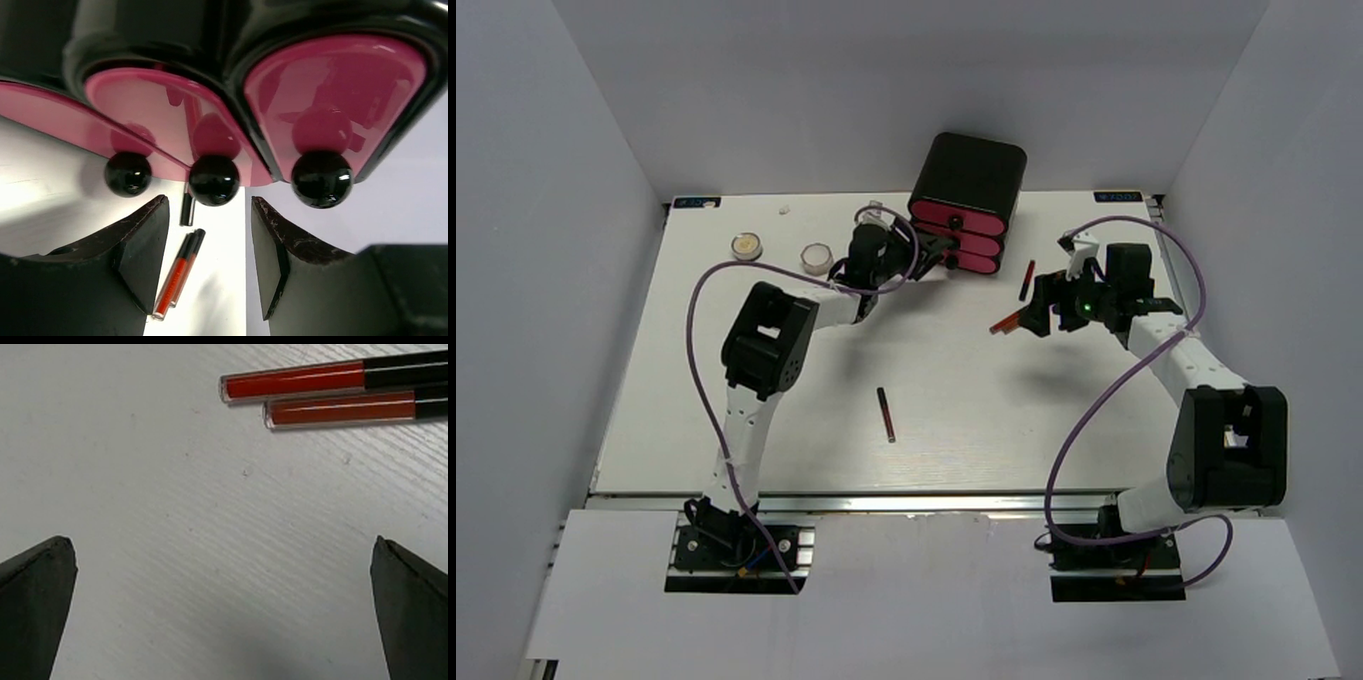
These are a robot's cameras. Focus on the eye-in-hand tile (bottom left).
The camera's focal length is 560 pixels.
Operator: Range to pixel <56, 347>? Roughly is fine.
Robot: Roughly 294 mm.
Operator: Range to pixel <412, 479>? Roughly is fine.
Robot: Roughly 238 mm.
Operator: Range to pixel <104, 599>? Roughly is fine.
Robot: Roughly 288 mm.
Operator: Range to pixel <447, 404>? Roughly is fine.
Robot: Roughly 224 mm.
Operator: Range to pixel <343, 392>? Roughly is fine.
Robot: Roughly 243 mm.
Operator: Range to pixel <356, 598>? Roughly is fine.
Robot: Roughly 247 mm.
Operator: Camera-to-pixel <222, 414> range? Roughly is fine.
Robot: That's 266 mm.
